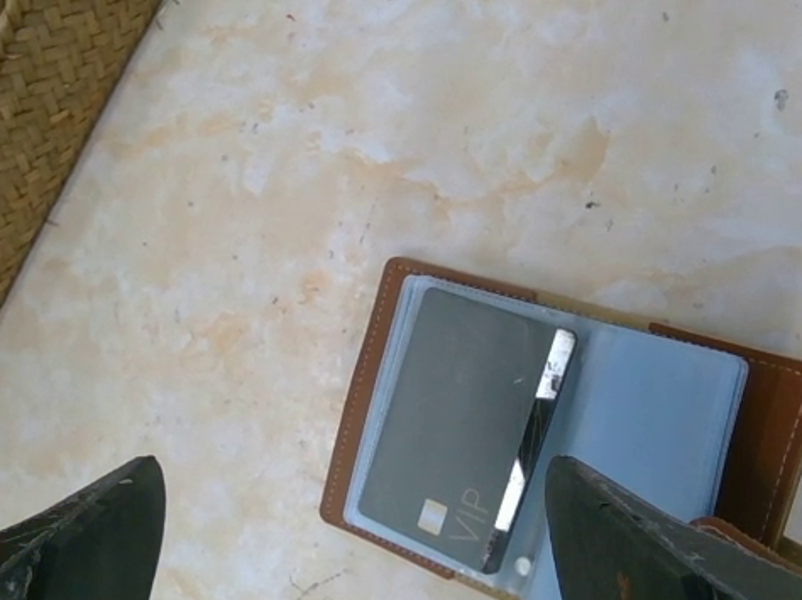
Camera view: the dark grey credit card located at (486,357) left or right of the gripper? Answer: right
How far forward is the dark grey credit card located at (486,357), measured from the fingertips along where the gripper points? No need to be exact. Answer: 78 millimeters
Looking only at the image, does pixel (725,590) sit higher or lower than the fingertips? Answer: lower
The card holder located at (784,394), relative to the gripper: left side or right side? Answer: right
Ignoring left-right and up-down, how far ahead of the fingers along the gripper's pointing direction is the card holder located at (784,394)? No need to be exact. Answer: 46 millimeters
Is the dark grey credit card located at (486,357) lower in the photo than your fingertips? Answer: no
